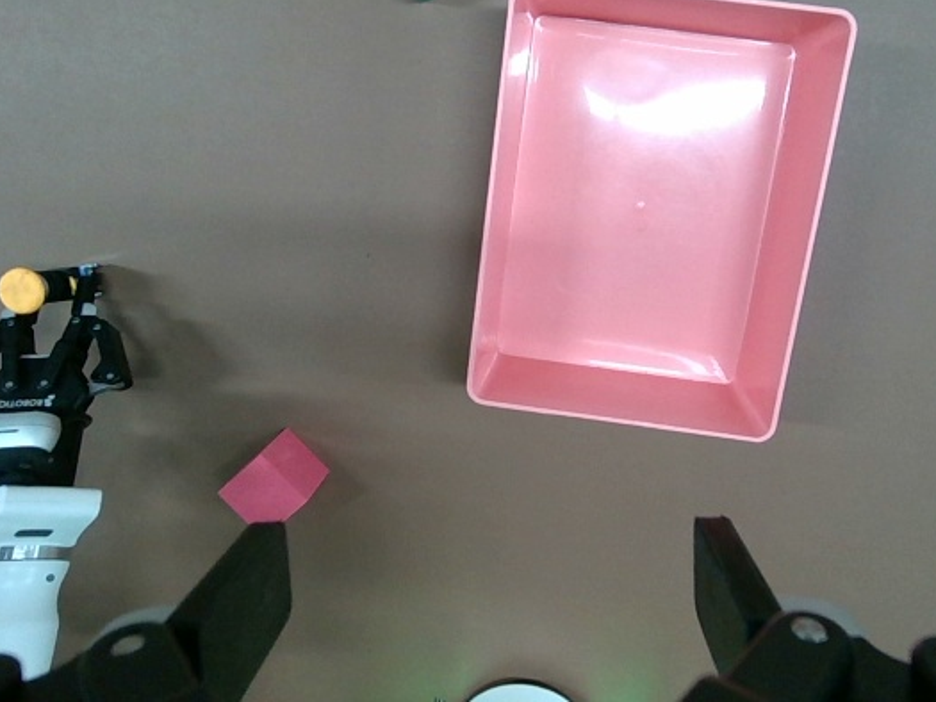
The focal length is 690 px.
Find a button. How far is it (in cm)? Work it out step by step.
Location: (20, 287)
Endpoints: (10, 309), (35, 272)
Apparent size = √((35 − 10)² + (309 − 272)²) = 45 px
Physical size ≈ 3.4 cm
Depth = focal length × physical size / apparent size = 690 × 3.4 / 45 = 52.1 cm
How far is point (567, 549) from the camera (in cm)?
67.2
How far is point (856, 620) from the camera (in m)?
0.665
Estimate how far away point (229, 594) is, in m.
0.120
